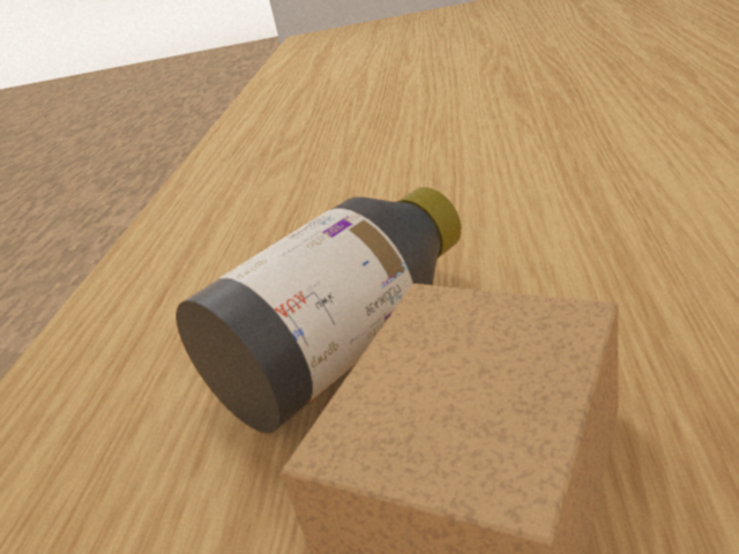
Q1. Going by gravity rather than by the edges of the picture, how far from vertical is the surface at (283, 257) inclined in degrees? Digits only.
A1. 83

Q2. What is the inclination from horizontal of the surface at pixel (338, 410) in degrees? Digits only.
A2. 0

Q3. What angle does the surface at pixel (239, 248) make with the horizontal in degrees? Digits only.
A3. 0

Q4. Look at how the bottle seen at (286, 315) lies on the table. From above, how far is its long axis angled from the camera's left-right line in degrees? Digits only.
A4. 47

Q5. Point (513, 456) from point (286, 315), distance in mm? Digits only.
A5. 91

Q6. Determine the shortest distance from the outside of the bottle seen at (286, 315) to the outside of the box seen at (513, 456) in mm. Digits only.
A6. 16

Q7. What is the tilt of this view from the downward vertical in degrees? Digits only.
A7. 59

